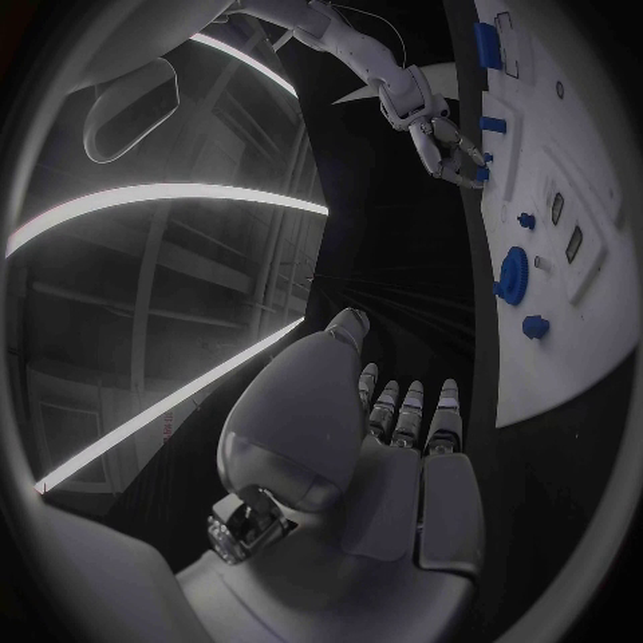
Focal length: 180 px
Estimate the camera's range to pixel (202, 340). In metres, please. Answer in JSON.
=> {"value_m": 2.232}
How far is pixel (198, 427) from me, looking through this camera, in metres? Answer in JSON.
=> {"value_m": 0.734}
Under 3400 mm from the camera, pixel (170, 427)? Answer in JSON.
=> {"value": true}
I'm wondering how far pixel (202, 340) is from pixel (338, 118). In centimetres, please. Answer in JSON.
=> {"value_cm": 259.8}
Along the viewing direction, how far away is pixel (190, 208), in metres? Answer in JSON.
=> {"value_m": 1.686}
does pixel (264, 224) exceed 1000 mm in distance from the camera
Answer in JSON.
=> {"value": true}
